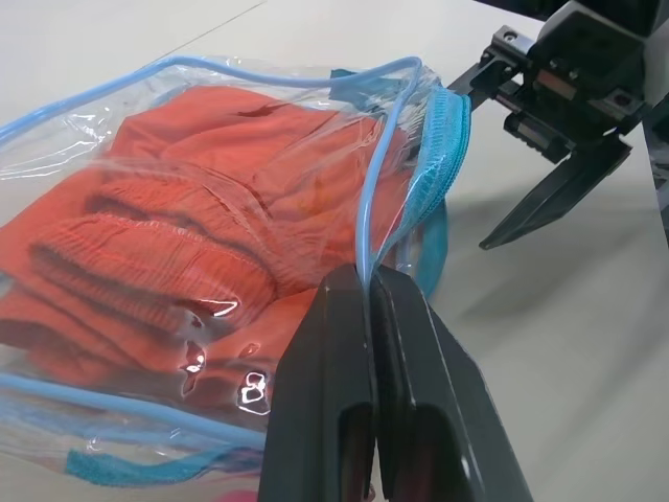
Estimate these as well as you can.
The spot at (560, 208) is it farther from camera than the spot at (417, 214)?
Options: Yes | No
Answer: Yes
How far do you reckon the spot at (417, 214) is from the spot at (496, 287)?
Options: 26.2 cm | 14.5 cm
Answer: 14.5 cm
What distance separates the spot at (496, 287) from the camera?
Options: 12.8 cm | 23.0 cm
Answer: 23.0 cm
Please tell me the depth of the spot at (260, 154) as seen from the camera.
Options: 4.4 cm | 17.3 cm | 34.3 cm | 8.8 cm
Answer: 17.3 cm
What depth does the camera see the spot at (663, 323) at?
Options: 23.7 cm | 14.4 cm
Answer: 23.7 cm
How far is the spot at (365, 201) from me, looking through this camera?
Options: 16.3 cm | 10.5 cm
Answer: 10.5 cm
